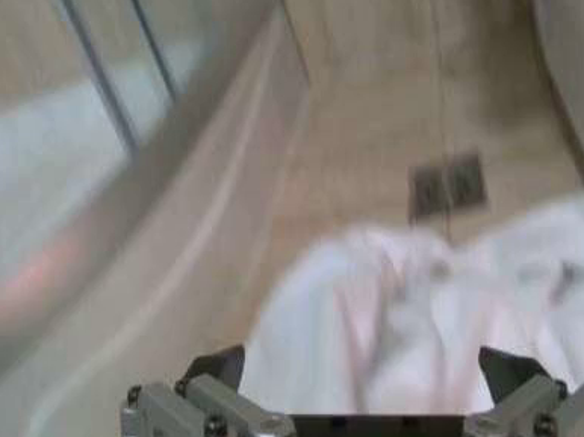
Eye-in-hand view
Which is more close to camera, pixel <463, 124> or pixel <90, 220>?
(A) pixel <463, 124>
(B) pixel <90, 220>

(B) pixel <90, 220>

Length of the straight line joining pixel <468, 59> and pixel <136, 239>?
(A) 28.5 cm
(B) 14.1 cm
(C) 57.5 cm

(C) 57.5 cm

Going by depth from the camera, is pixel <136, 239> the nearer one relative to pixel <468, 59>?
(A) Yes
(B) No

(A) Yes

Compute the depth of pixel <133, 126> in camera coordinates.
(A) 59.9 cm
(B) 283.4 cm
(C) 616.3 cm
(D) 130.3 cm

(A) 59.9 cm

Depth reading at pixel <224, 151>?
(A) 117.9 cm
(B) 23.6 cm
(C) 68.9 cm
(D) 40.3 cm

(C) 68.9 cm

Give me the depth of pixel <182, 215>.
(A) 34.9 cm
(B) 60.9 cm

(B) 60.9 cm

